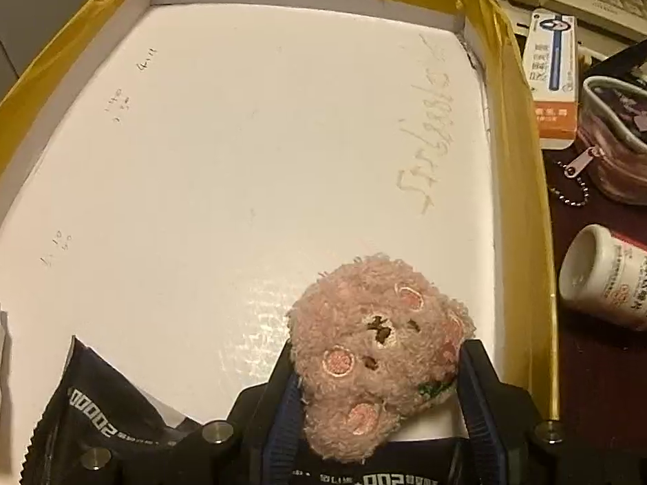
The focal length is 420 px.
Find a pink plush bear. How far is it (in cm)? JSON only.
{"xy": [378, 354], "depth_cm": 10.4}
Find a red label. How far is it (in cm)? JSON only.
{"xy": [626, 285], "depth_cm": 13.6}
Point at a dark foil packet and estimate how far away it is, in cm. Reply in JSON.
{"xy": [124, 416], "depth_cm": 9.1}
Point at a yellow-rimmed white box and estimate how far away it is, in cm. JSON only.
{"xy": [507, 86], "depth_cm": 17.5}
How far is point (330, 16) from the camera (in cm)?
23.0
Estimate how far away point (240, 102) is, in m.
0.188
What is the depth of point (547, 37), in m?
0.213
